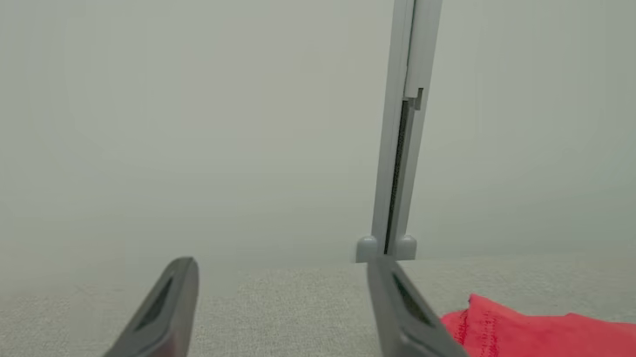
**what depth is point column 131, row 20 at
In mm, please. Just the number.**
633

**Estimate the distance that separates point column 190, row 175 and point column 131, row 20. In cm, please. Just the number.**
24.4

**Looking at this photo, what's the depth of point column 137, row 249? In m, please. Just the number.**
0.741

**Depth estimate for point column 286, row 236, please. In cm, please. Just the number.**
78.0

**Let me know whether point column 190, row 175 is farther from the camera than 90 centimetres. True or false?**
false

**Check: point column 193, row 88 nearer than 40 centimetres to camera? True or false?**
false

